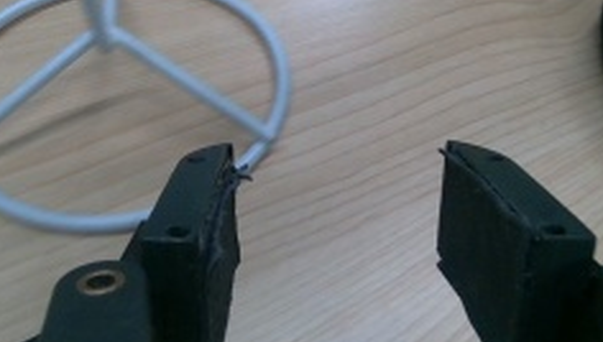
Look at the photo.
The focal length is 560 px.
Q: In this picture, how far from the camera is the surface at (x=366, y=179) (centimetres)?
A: 20.6 centimetres.
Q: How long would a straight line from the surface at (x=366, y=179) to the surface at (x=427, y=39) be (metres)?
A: 0.086 metres.
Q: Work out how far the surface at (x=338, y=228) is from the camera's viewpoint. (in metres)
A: 0.193 metres.
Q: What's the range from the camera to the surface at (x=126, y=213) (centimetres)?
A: 18.9 centimetres.
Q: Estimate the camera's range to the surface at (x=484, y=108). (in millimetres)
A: 231 millimetres.
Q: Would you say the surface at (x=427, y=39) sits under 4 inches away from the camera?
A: No.
